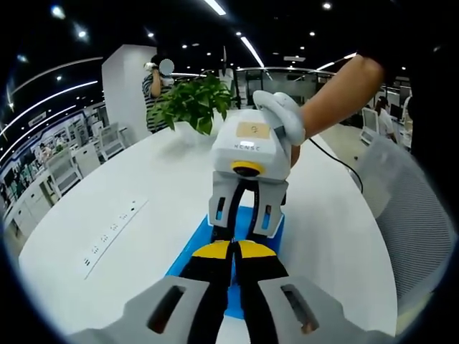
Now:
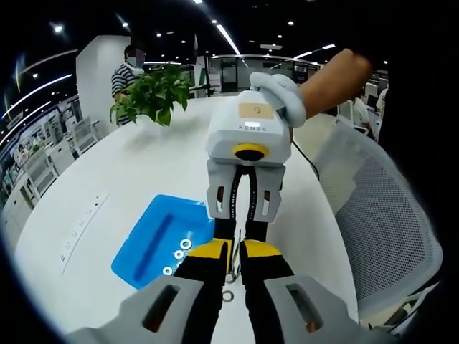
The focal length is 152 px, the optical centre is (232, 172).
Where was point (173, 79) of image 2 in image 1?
[213, 88]
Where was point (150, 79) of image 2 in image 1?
[189, 87]
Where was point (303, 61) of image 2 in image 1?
[325, 73]
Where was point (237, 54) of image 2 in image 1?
[261, 67]
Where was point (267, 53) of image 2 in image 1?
[291, 65]
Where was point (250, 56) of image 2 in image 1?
[274, 69]
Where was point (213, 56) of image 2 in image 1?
[238, 68]
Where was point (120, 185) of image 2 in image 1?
[160, 191]
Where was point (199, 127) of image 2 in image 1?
hidden
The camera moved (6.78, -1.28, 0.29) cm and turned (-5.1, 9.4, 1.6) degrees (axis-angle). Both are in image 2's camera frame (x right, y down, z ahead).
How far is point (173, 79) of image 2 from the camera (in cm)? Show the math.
Match in image 1: (213, 88)
Lens distortion: too large to triangulate
Depth ≈ 53.3 cm
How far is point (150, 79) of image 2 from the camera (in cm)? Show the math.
Match in image 1: (189, 87)
Lens distortion: too large to triangulate
Depth ≈ 50.4 cm
